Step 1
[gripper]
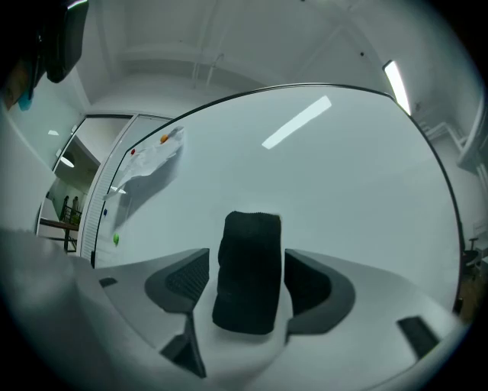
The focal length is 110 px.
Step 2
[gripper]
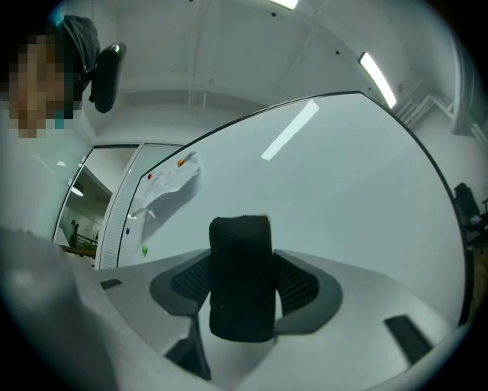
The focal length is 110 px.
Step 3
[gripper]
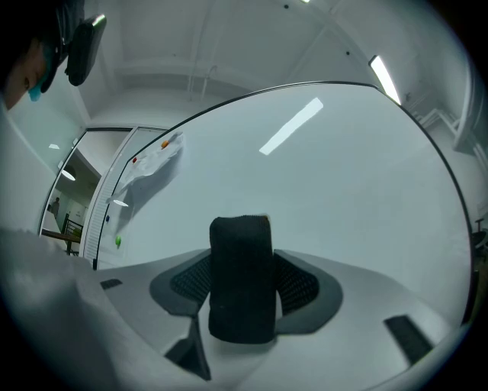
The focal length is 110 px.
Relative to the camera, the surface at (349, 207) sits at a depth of 9.4 cm.
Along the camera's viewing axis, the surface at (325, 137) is 13.8 cm out.
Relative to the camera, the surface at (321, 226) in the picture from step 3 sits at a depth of 9.8 cm.
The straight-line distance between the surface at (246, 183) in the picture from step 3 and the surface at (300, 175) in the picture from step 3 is 6.7 cm.
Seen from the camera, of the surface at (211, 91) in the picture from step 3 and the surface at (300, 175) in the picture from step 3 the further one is the surface at (211, 91) in the picture from step 3.
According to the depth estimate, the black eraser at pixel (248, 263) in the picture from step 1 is 8.3 cm from the camera.
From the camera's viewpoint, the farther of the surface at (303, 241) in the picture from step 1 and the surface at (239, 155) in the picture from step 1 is the surface at (239, 155) in the picture from step 1.
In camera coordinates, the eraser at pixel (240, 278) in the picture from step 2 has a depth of 8.3 cm.
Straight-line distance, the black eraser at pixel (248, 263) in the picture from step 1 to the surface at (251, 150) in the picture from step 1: 15.0 cm.
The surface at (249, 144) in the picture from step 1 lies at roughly 17.7 cm from the camera.
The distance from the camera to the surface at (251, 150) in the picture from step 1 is 17.0 cm.
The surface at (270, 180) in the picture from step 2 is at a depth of 21.3 cm.
